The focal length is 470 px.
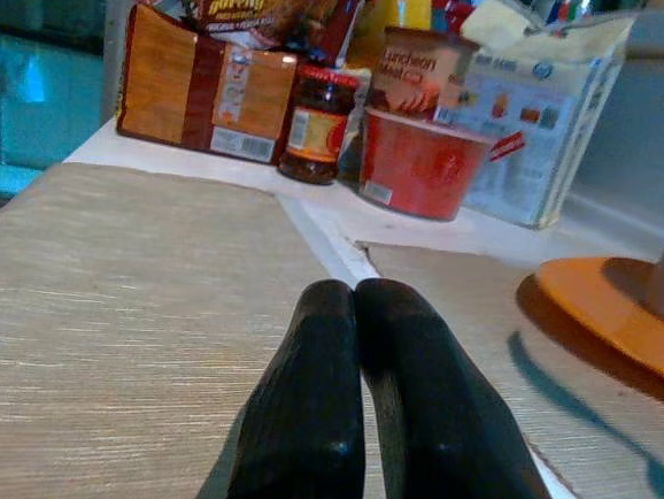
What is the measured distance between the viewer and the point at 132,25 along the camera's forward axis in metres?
0.401

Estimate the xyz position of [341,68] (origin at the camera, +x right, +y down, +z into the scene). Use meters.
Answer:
(0.010, -0.179, 0.468)

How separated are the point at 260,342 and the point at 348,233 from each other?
0.544 ft

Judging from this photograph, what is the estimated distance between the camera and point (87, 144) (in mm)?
384

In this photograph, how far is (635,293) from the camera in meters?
0.325

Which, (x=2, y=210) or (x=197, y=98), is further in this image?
(x=197, y=98)

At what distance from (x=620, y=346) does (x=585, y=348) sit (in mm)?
26

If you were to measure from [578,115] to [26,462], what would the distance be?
0.479 m

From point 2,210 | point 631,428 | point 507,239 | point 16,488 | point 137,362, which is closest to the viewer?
point 16,488

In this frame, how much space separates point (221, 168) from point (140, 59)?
4.68 inches

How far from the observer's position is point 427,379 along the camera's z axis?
6.6 cm

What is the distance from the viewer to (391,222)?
389 millimetres

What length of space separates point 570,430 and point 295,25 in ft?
1.305

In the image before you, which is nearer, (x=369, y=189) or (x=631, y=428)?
(x=631, y=428)

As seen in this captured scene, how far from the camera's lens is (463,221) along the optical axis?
0.453 m

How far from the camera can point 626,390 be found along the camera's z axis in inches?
8.42

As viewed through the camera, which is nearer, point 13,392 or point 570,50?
point 13,392

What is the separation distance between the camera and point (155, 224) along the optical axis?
255 millimetres

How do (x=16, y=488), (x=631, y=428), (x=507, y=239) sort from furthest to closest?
(x=507, y=239)
(x=631, y=428)
(x=16, y=488)

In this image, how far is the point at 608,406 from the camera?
0.647 feet

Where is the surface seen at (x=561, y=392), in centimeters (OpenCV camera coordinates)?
(9.8, 6.1, 19.9)

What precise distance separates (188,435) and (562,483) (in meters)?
0.118

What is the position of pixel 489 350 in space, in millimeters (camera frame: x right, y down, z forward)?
(74, 47, 219)
